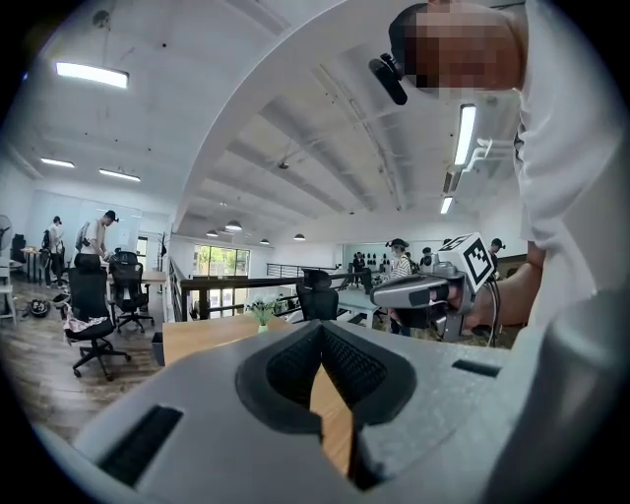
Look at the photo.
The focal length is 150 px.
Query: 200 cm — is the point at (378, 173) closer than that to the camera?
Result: No.
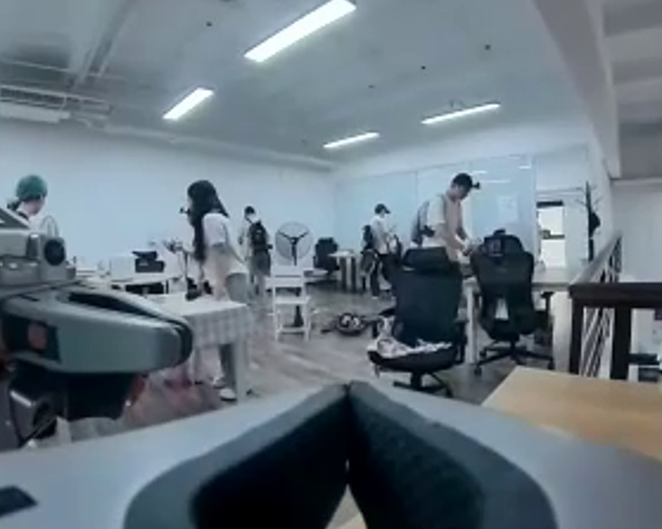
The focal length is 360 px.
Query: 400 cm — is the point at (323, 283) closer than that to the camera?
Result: No.
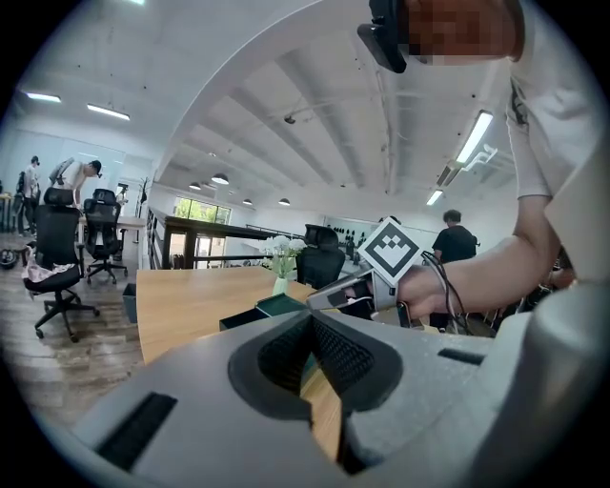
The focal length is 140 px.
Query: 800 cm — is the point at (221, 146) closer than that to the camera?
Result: Yes.
